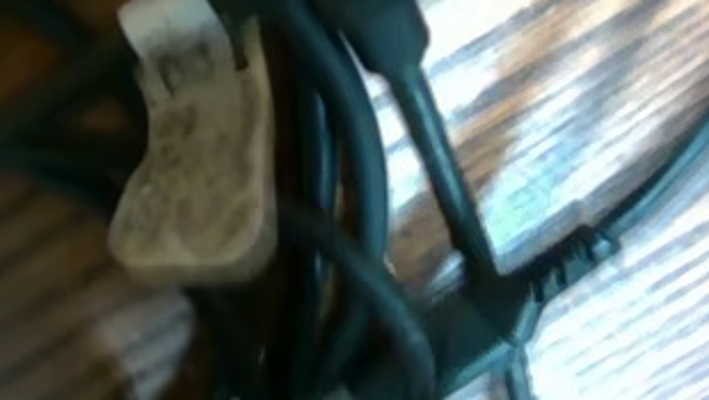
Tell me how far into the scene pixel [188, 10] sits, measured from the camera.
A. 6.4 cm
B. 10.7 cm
A

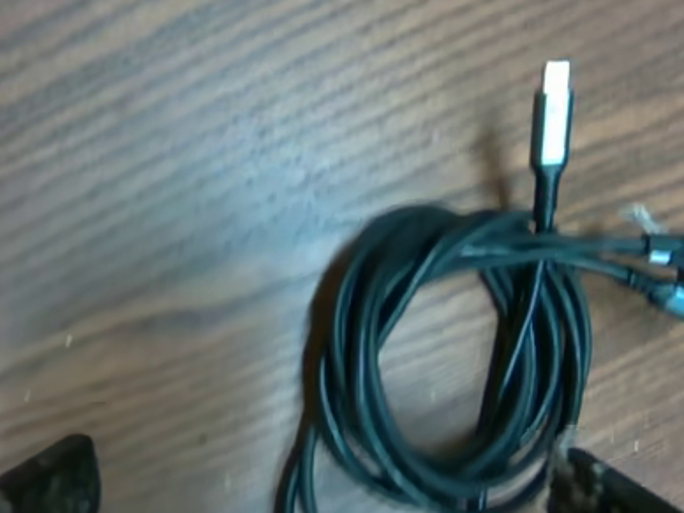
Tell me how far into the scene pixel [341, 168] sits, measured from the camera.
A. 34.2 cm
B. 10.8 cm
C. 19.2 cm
C

